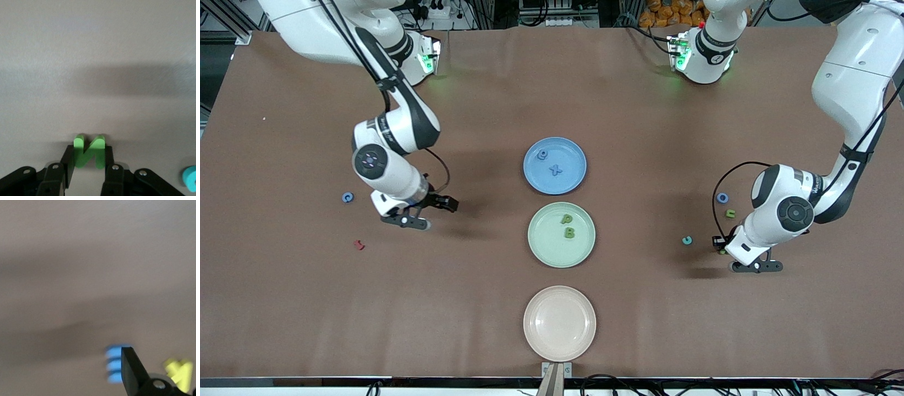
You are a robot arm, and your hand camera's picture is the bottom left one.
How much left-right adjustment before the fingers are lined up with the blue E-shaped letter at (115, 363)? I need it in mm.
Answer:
right: 58 millimeters
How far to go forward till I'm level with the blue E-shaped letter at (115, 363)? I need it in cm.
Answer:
6.5 centimeters
